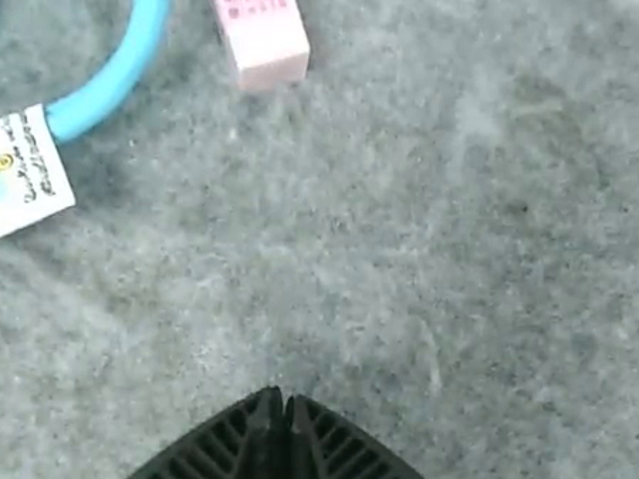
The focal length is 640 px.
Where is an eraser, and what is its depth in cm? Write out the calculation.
Position in the image: (257, 23)
Endpoints: (222, 33), (298, 11)
Apparent size = √((298 - 222)² + (33 - 11)²) = 79 px
True size ≈ 1.6 cm
Distance from the camera = focal length · true size / apparent size = 640 · 1.6 / 79 = 13.0 cm
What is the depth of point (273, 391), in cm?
13.0
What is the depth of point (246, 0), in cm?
13.2
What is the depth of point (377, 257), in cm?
14.1
